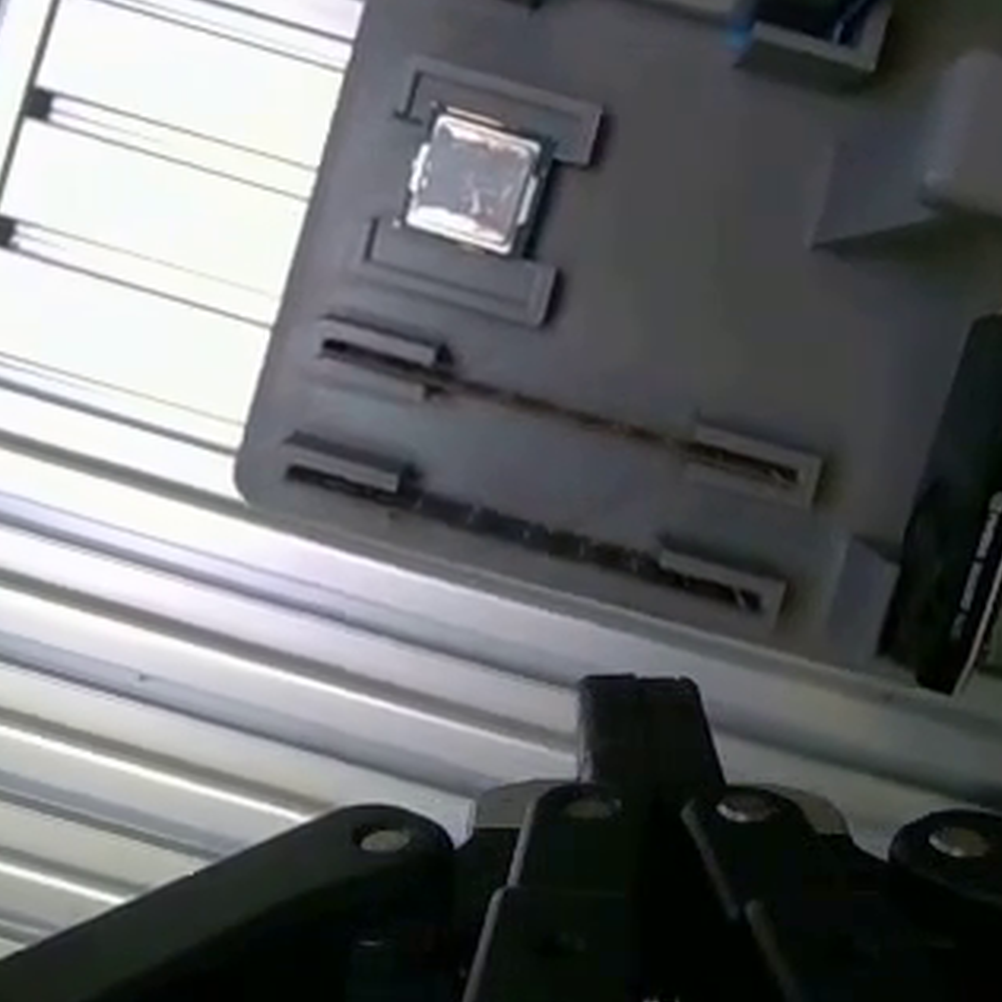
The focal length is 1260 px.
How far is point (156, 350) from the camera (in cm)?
36.9
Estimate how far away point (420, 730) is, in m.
0.371
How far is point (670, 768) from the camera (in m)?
0.129
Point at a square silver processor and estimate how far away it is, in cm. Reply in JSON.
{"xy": [474, 188], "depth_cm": 35.0}
